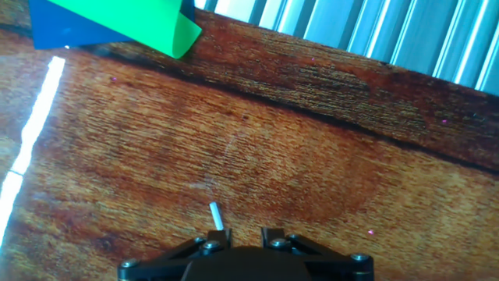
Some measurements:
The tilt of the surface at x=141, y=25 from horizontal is 12 degrees.
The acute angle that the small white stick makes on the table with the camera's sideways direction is 75 degrees.
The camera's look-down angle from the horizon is 87 degrees.
